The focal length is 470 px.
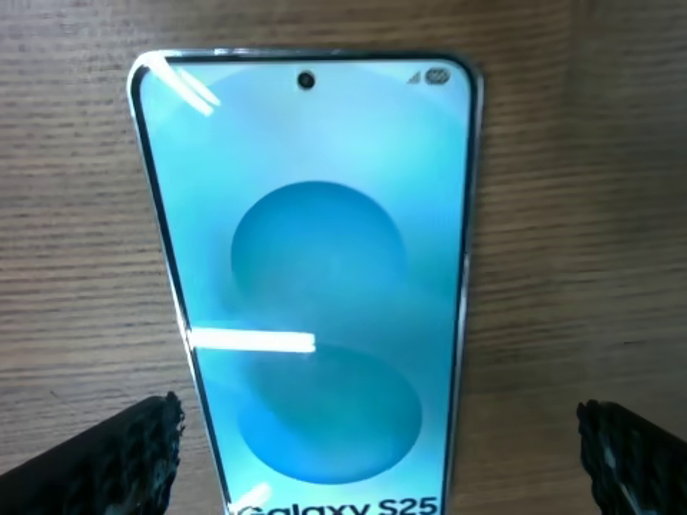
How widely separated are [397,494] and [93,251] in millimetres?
114

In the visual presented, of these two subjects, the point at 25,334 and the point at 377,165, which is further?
the point at 25,334

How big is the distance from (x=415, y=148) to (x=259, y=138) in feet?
0.114

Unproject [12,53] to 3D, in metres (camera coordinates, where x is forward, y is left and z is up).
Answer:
(0.100, 0.067, 0.041)

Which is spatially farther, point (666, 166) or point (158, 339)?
point (158, 339)

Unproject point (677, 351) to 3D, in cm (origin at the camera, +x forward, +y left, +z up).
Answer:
(13.2, -10.3, -2.9)

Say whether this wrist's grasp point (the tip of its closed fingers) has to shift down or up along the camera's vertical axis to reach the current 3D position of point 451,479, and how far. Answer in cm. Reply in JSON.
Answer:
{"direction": "down", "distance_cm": 4.1}

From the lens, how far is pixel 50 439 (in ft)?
0.475

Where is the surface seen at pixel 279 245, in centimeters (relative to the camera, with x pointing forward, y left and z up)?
(11.5, 1.5, 0.3)

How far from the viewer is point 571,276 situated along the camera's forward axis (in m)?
0.121

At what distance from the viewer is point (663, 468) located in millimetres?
70

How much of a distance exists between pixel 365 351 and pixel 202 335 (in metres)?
0.044

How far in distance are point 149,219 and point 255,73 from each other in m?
0.043

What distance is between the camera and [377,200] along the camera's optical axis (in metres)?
0.110

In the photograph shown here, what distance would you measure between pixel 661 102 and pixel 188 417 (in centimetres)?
15.2

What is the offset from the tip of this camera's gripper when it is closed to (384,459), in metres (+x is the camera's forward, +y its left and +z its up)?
(0.048, -0.004, -0.029)

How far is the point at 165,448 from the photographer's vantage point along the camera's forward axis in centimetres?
9.7

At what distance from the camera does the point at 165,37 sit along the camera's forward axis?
0.098m

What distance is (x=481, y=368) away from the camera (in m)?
0.134

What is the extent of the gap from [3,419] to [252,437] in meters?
0.070

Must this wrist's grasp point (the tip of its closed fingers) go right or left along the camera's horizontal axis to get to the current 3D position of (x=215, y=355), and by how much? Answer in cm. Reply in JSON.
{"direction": "left", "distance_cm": 4.3}

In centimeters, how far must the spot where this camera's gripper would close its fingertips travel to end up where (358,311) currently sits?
3.4

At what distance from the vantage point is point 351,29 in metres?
0.097

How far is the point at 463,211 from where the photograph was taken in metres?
0.112
